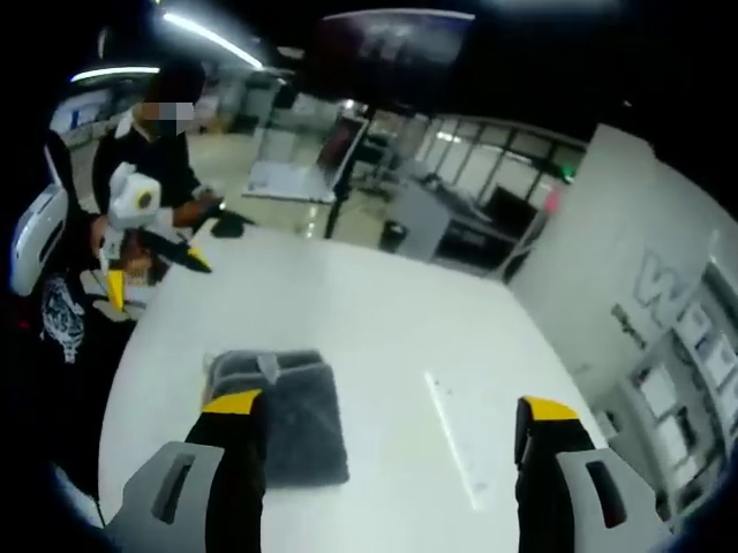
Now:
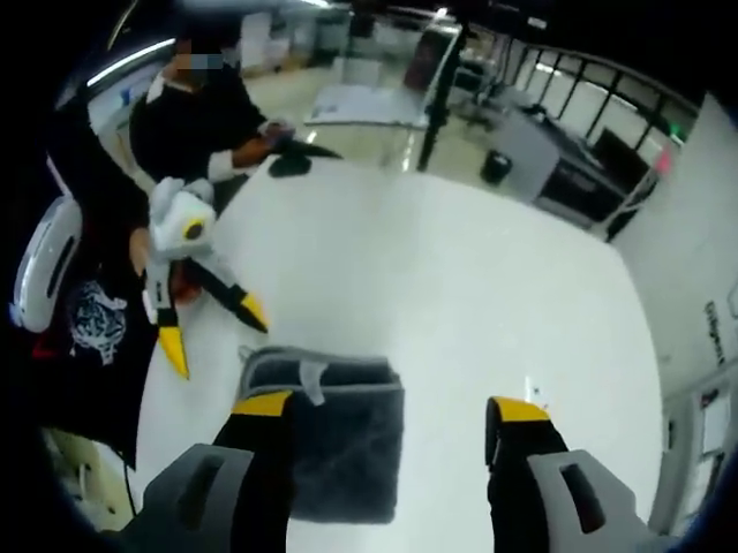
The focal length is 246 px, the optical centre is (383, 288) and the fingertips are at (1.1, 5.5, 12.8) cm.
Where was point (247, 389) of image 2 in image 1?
[216, 380]
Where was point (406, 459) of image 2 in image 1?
[344, 420]
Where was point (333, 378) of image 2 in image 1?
[283, 364]
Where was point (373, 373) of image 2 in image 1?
[310, 358]
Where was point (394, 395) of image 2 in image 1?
[327, 370]
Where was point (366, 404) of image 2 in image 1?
[308, 379]
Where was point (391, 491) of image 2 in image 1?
[340, 448]
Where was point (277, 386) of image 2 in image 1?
[241, 375]
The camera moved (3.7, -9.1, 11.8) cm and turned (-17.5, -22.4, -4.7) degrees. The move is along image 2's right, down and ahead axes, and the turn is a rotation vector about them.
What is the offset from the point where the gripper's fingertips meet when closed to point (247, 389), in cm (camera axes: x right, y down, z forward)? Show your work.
Same point in image 1: (216, 380)
Lens distortion: noticeable, but triangulation still works here
Corrected for the turn = (216, 380) rotated by (17.5, 22.4, 4.7) degrees = (334, 285)
Disparity in y = 285 - 389 = -104 px
Pixels from centre = 285 - 288 = -3 px
Depth = (focal length * move down - pixels from centre * move ahead) / disparity = (246 * (-9.1) - (-3) * 11.8) / (-104) = (-2238.6 - (-35.4)) / (-104) = -2203.2 / (-104) = 21.2 cm
Right of the camera: about -14.3 cm
Down from the camera: about 10.6 cm
From the fingertips = (right, down, depth) - fingertips = (-14.3, 10.6, 21.2) - (1.1, 5.5, 12.8) = (-15.4, 5.1, 8.4) cm
Would the fingertips close on that exact spot? no
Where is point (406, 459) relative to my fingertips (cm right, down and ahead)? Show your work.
Same point in image 1: (344, 420)
Lens distortion: too large to triangulate
Depth: about 23.7 cm
Right of the camera: about 2.7 cm
Down from the camera: about 20.1 cm
From the fingertips = (right, down, depth) - fingertips = (2.7, 20.1, 23.7) - (1.1, 5.5, 12.8) = (1.6, 14.6, 10.9) cm
Would the fingertips close on that exact spot? no
